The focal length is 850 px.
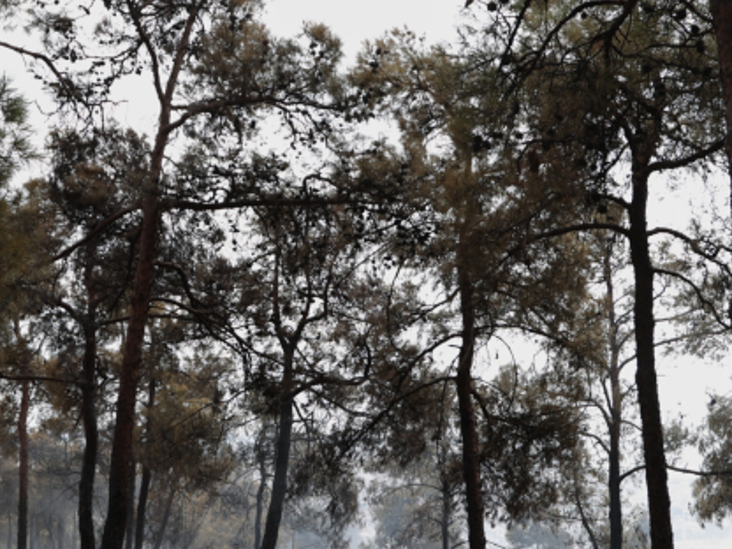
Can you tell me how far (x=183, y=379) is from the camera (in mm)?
15622

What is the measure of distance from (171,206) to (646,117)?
522cm

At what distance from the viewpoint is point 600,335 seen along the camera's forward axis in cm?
1558

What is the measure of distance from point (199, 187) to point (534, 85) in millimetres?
3796

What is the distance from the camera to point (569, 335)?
1204 centimetres

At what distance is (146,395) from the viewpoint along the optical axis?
20011 millimetres

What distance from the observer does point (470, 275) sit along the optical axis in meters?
9.12

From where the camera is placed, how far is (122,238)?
10973 millimetres

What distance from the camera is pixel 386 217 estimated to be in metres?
9.76

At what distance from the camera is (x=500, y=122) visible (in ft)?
26.7

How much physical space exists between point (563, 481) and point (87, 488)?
7.42 m

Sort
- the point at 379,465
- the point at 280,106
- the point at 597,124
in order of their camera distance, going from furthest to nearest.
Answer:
the point at 379,465 > the point at 280,106 > the point at 597,124

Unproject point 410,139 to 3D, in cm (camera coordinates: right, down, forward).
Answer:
(62, -195, 1242)

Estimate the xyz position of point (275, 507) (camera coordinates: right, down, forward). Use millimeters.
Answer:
(-1948, 4950, 17811)

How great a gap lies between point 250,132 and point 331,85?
3.71ft

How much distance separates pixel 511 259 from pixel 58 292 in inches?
284

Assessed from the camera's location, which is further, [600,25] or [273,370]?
[273,370]

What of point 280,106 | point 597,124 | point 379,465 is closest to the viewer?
point 597,124

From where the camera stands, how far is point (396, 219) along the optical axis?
31.6ft

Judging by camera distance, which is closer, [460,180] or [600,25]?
[600,25]

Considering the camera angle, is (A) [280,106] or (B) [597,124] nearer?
(B) [597,124]

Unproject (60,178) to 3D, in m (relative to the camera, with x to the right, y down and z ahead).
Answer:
(-4.02, -1.26, 10.80)

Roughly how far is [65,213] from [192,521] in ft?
124
